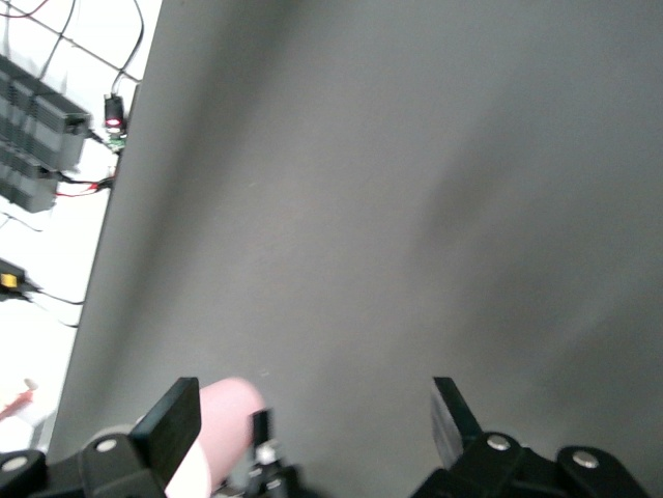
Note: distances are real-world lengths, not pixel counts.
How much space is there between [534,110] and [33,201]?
0.877 m

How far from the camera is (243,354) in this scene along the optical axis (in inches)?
32.41

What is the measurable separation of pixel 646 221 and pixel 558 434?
405 mm

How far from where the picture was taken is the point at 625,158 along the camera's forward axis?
21.24 inches

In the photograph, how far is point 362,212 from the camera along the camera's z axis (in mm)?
654

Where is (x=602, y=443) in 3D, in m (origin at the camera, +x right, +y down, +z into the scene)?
(0.475, 0.342, 0.704)

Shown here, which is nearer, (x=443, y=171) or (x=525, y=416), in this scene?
(x=443, y=171)

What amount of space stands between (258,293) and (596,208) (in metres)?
0.570

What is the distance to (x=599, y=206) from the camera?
0.569 meters

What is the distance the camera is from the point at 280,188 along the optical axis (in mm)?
672

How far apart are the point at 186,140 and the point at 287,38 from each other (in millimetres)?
240

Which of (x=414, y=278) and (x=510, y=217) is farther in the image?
(x=414, y=278)

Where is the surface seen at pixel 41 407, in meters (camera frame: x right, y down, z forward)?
(-0.766, 0.410, 1.040)

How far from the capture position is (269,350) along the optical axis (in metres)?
0.802

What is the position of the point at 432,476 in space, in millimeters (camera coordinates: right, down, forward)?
(21, 49, 87)

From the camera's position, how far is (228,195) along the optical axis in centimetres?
70.0

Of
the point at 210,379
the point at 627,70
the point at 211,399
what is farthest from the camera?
the point at 210,379

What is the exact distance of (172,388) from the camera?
0.140 metres

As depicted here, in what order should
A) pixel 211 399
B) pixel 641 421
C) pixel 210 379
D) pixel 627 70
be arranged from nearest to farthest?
1. pixel 211 399
2. pixel 627 70
3. pixel 641 421
4. pixel 210 379

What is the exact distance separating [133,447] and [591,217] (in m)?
0.642

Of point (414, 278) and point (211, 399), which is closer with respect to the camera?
point (211, 399)

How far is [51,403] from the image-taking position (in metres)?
1.038

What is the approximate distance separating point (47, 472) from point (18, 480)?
0.010 metres
